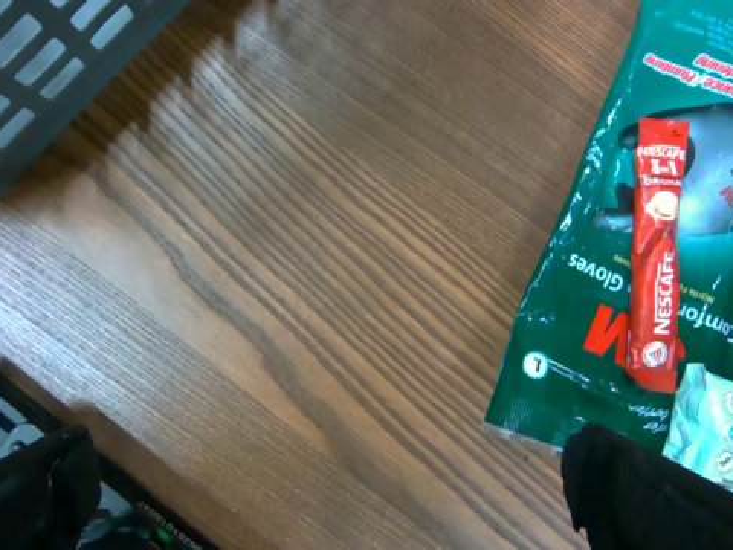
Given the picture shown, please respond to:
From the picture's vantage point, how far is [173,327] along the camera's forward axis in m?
0.29

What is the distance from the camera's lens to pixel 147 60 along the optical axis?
0.973ft

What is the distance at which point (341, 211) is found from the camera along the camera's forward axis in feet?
0.99

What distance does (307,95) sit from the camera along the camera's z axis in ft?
0.99

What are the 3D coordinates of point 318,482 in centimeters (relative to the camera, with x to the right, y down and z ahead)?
(-2.9, 12.3, 29.3)

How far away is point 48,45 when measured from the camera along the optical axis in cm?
21.7

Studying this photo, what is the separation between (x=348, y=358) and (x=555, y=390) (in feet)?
0.39

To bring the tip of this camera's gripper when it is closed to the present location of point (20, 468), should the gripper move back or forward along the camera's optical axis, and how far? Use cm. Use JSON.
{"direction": "back", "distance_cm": 2.4}

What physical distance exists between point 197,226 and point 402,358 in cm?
14.6

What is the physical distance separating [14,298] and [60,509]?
0.26m

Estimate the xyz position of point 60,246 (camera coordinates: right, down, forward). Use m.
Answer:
(-0.186, -0.017, 0.289)

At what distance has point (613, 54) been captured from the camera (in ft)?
1.03

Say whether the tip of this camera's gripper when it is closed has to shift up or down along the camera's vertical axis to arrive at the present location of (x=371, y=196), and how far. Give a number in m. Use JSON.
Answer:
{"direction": "up", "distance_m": 0.082}

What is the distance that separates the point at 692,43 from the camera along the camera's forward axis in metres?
0.30

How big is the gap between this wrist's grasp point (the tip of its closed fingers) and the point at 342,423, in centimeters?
20.8

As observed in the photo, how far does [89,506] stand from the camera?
0.300ft

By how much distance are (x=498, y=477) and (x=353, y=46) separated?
10.86 inches

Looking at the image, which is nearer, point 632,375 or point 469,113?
point 632,375

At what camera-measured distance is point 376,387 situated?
11.72 inches

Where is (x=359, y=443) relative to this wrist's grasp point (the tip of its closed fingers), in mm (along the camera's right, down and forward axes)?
(2, 67, 201)

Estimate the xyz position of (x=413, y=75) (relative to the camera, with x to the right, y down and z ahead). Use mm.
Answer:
(28, -123, 306)

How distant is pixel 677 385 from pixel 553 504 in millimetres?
99

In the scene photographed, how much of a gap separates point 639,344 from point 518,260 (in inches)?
3.15
